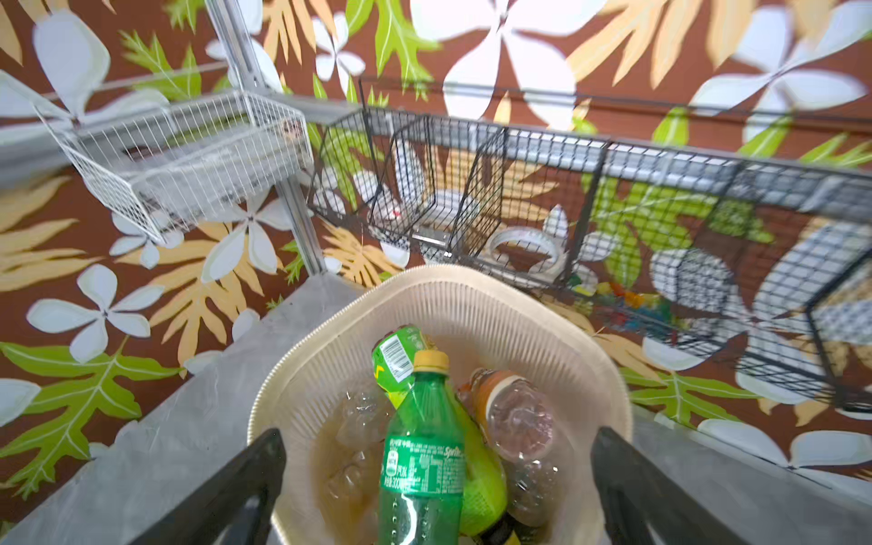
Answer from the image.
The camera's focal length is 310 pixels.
- Can you say whether the gripper must move left to come in line with the bin at <453, 292>, which is not moving? Return a boolean.
- false
- To get to the green bottle at <423, 462>, does the bin at <453, 292> need to travel up or down in the frame?
- down
